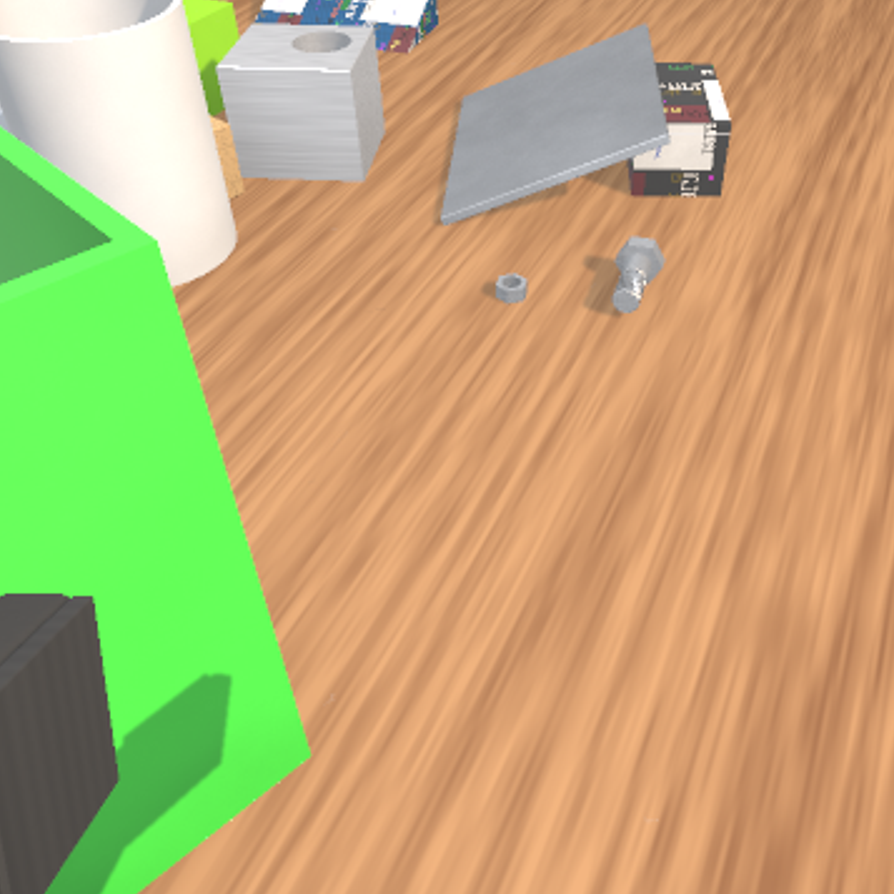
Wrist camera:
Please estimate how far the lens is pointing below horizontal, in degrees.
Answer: Approx. 43°
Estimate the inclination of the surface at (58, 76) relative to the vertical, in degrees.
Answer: Approx. 0°
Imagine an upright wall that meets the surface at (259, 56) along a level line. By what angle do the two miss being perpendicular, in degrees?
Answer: Approx. 1°
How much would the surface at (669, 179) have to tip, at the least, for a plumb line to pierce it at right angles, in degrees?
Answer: Approx. 90°
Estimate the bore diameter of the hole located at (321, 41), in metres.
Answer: Approx. 0.03 m
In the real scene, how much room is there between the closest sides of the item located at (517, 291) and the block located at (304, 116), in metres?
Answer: Approx. 0.13 m
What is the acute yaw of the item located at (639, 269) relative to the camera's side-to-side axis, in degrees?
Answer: Approx. 71°
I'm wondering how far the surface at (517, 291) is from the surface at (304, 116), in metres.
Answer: Approx. 0.16 m
